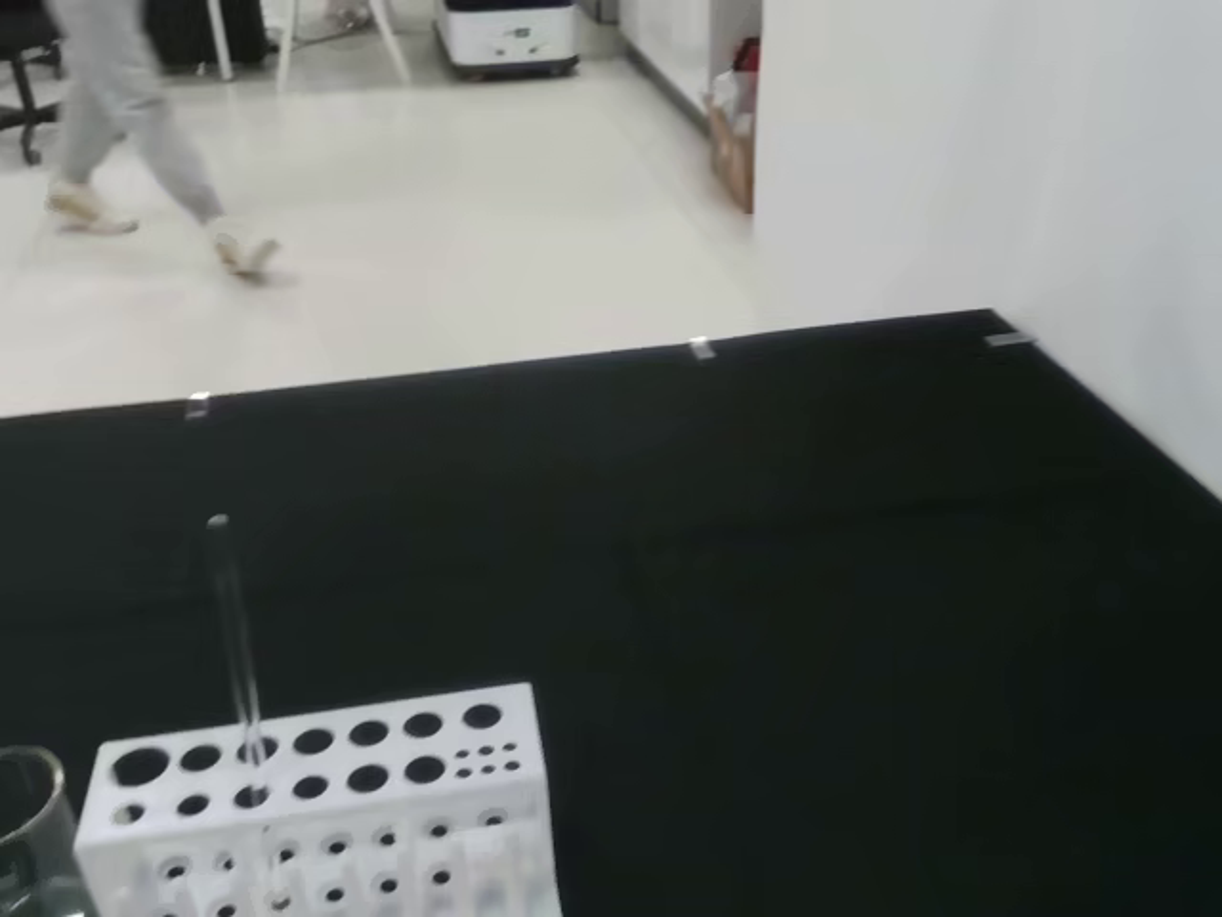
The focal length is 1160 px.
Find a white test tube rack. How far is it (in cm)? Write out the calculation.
Pixel: (316, 803)
Opposite edges: (76, 841), (546, 798)
Size in pixels = √((546 − 76)² + (841 − 798)²) = 472 px
True size ≈ 22.5 cm
Depth = focal length × true size / size in pixels = 1160 × 22.5 / 472 = 55.3 cm
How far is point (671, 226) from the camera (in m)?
3.201
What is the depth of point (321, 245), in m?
3.114
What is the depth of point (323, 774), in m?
0.596
